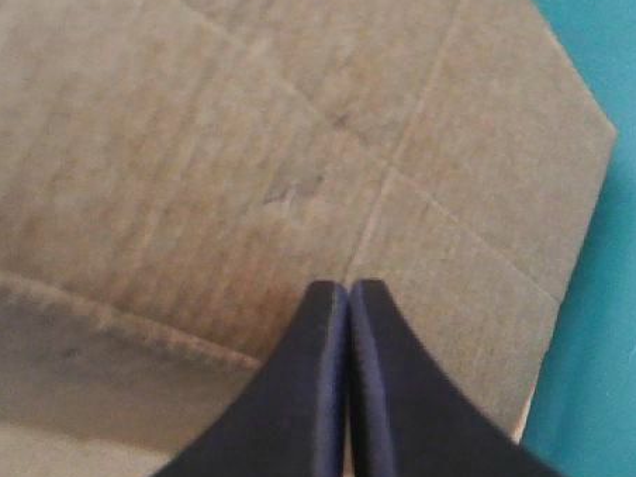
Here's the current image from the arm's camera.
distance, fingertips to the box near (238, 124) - 1.6 inches
